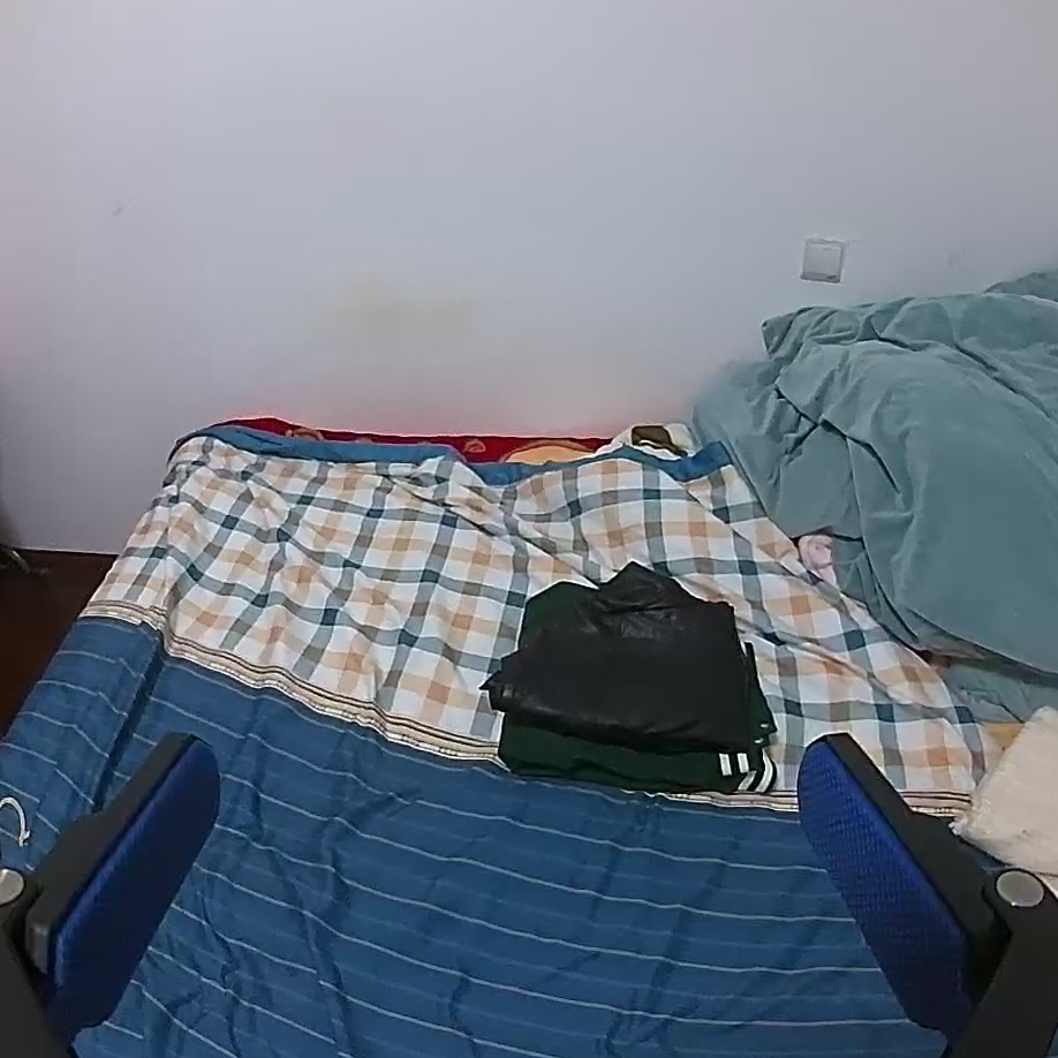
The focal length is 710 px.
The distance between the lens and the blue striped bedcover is 602 mm.
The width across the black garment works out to 265 mm.
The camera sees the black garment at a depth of 791 mm.
